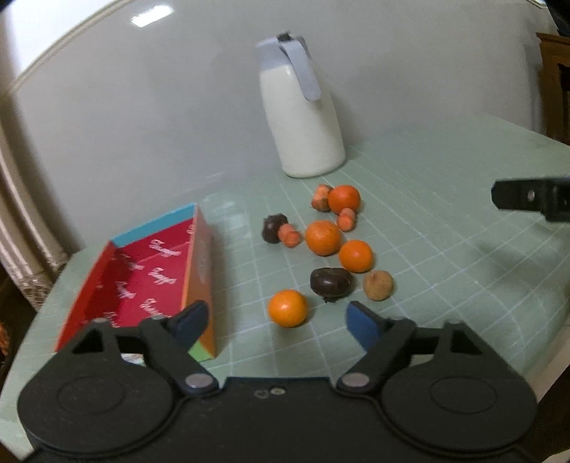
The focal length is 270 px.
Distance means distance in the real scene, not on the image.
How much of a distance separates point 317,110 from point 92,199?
577 mm

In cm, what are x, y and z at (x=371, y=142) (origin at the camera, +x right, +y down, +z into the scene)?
(20.9, -22.4, 55.2)

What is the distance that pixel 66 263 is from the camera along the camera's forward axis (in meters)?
0.554

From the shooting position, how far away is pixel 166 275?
33.9cm

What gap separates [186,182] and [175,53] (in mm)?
306

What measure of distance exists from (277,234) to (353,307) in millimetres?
203

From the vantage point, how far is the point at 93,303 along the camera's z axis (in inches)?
10.80

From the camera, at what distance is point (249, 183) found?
55.0 centimetres

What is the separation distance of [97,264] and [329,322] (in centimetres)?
31.9

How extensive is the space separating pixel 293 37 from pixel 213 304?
424 millimetres

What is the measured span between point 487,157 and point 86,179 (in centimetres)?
88.7

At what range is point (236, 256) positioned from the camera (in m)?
0.338

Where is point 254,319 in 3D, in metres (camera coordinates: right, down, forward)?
(-0.024, 0.073, 0.240)

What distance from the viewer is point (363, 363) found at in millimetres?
68

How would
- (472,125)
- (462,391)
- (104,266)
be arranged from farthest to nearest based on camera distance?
(472,125), (104,266), (462,391)

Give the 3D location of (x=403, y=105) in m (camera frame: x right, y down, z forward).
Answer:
(0.317, -0.348, 0.562)

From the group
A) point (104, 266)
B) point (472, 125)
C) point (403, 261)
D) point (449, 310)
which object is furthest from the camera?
point (472, 125)

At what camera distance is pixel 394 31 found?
1.500 feet

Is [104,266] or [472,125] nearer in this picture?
[104,266]

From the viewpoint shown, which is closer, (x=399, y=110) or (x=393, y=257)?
(x=393, y=257)

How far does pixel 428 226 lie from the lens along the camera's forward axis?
0.271 meters

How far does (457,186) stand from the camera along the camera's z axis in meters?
0.316

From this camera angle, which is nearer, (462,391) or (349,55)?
(462,391)
